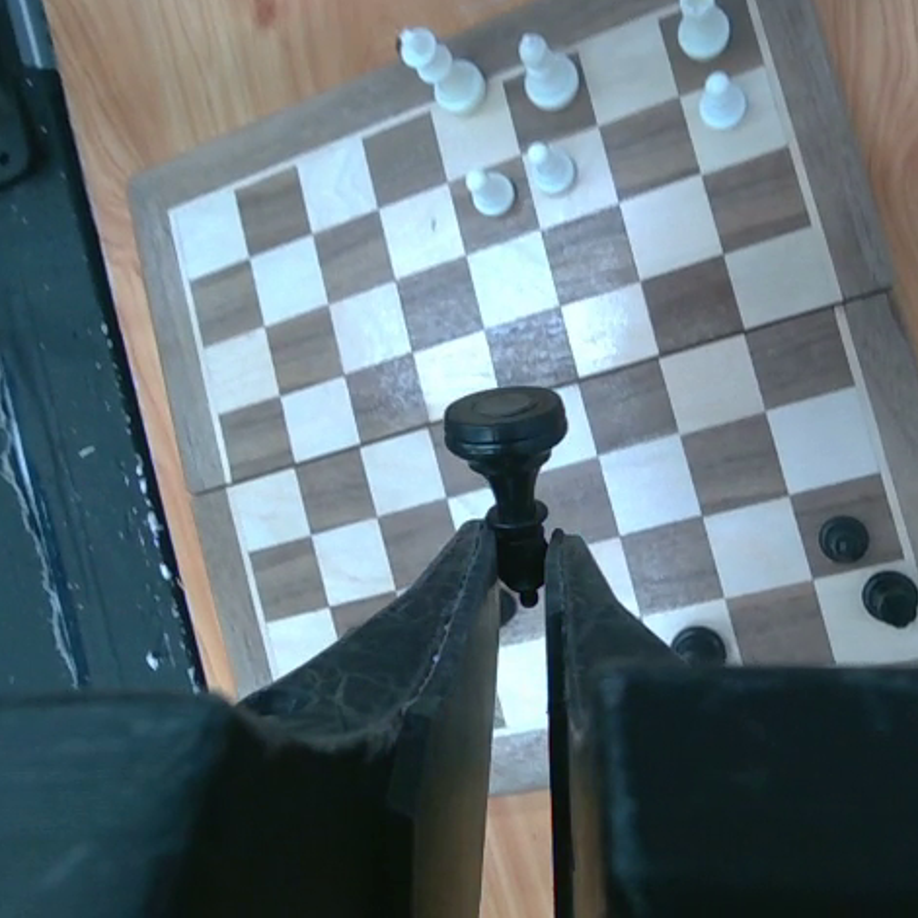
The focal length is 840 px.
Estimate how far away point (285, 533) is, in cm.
34.1
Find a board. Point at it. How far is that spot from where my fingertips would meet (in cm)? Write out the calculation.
Where the fingertips would meet: at (523, 547), depth ≈ 14.9 cm
Board: at (671, 293), depth ≈ 29.8 cm
Ahead = object depth - fingertip depth = 29.8 - 14.9 = 14.9 cm
Right of the fingertips ≈ 4.7 cm
Down from the fingertips ≈ -7.2 cm
Distance = √(ahead² + right² + down²) = √(14.9² + 4.7² + (-7.2)²) = 17.2 cm
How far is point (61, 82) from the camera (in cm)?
41.0
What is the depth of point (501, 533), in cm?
13.6
